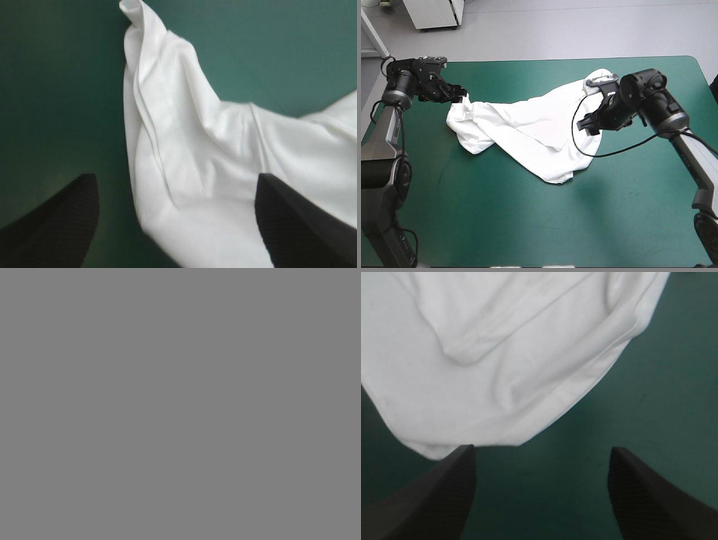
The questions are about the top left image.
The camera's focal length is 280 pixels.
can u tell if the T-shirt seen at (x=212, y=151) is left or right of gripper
right

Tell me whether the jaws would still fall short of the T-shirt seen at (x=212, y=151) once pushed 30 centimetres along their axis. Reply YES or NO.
NO

